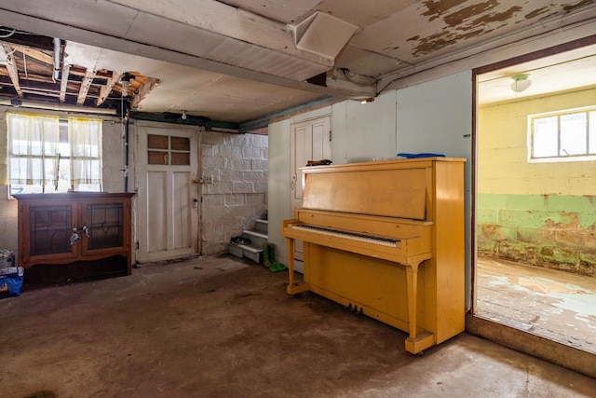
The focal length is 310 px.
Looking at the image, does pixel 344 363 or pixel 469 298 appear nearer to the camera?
pixel 344 363

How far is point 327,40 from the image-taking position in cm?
223

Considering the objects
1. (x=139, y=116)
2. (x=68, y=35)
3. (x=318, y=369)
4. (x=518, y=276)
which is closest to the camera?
(x=68, y=35)

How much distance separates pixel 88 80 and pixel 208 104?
58.1 inches

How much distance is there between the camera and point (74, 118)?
4.34 meters

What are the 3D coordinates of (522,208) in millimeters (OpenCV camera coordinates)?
(3246, 134, 4504)

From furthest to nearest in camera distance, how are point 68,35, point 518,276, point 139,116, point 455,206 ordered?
point 139,116 > point 518,276 > point 455,206 > point 68,35

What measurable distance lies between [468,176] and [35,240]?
492cm

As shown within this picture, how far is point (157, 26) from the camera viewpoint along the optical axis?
1752 millimetres

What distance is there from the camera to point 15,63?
3004 millimetres

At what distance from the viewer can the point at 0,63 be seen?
9.45ft

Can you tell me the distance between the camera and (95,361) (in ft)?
7.49

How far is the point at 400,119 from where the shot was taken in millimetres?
3158

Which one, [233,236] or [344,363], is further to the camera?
[233,236]

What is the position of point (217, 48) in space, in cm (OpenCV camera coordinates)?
(-52, -98, 203)

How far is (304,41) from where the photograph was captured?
2.19 meters

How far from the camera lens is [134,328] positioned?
2.79 metres

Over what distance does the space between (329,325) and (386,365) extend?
2.37ft

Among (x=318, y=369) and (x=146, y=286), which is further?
(x=146, y=286)

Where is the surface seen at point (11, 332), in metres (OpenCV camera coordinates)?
(-2.49, 1.16, 2.71)

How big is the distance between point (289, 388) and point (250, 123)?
453cm

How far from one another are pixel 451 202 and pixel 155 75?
3.06 meters

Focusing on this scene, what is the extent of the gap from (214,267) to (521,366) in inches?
153
